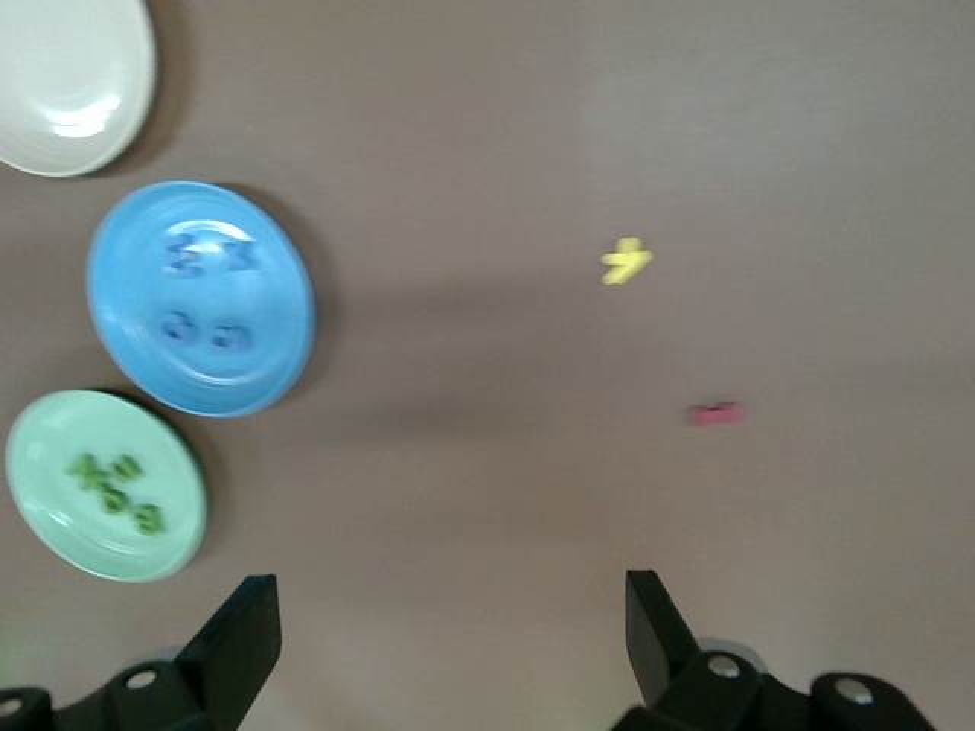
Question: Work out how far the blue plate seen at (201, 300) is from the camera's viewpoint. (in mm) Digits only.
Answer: 509

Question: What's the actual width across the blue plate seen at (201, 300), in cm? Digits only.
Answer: 20.2

